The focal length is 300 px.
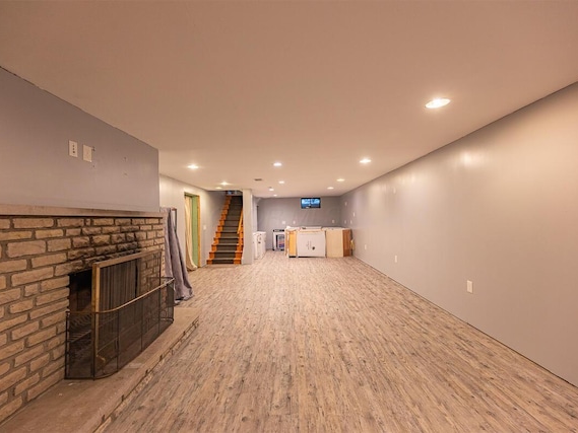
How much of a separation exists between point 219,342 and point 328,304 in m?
1.93

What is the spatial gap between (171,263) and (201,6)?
14.2ft

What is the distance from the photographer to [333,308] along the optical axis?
438 cm

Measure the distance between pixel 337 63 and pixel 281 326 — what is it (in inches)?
115

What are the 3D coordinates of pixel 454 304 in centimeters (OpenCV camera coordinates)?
(210, 113, 397)

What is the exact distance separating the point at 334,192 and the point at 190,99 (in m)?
9.02

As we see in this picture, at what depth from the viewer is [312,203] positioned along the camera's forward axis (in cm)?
1271

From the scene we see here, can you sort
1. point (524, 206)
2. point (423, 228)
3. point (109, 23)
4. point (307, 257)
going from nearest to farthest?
point (109, 23) < point (524, 206) < point (423, 228) < point (307, 257)

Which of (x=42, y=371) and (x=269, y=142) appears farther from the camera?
(x=269, y=142)

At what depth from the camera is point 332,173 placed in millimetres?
6373

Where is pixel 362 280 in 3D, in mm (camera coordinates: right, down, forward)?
(1495, 1319, 6330)

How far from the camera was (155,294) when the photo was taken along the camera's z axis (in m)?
3.19

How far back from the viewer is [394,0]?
1309 mm

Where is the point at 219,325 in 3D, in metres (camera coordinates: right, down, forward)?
(-0.86, 1.34, 3.71)

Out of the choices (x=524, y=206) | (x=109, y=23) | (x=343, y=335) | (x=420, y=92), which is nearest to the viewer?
(x=109, y=23)

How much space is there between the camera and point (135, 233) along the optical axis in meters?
3.14

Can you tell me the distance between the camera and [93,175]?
8.42 feet

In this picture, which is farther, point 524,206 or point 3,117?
point 524,206

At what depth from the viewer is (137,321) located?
273 cm

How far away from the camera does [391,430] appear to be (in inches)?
74.1

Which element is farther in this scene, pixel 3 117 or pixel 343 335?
pixel 343 335

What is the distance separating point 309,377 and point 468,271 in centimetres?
233

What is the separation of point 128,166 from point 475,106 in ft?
11.0
